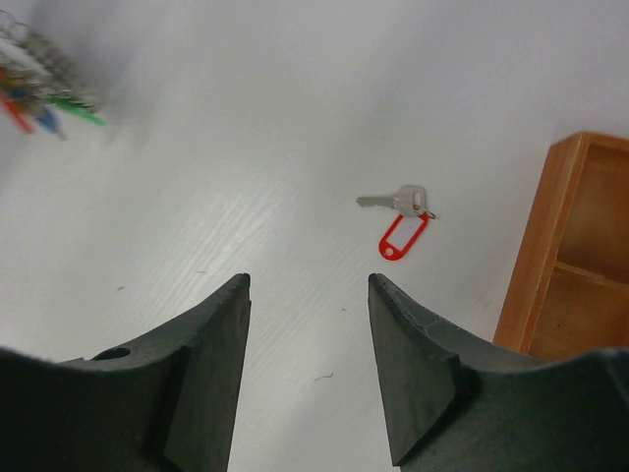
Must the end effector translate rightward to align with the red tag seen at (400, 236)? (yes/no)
Yes.
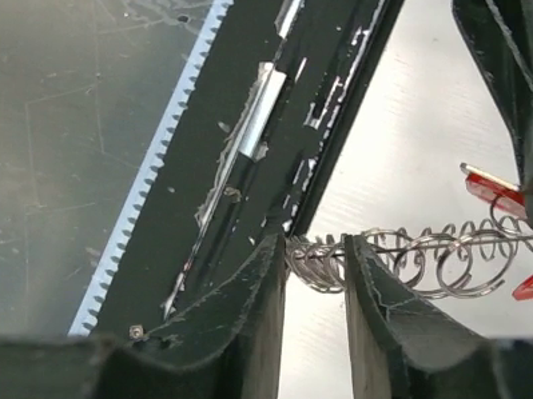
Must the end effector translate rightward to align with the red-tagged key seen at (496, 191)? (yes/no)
Yes.
